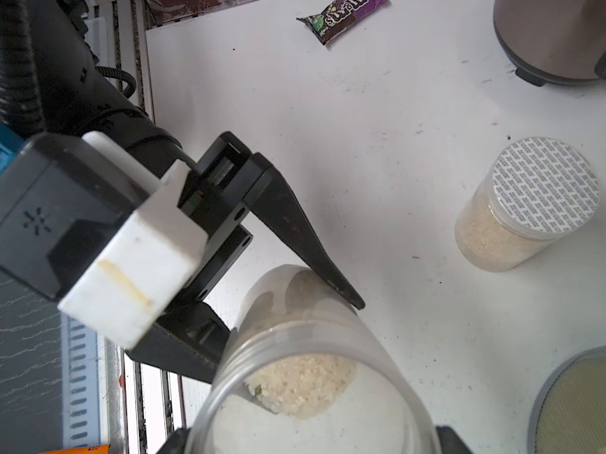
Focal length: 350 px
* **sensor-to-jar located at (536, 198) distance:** 28.9 centimeters.
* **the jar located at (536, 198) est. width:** 7.9 centimeters.
